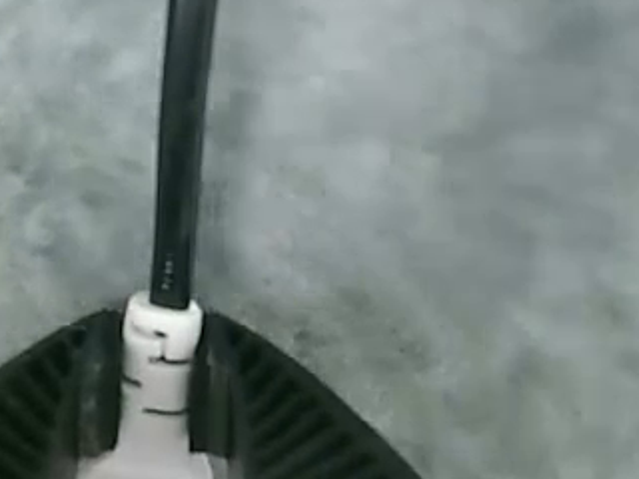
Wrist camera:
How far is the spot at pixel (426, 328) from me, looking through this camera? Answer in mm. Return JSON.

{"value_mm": 139}

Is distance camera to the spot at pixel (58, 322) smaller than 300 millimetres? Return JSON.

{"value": true}

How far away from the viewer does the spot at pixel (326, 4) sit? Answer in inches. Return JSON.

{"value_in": 4.4}

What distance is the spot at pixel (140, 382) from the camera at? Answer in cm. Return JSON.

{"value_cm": 11.7}

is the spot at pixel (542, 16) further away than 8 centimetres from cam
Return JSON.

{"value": true}

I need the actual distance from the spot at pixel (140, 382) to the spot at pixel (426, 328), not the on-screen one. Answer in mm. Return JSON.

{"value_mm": 45}

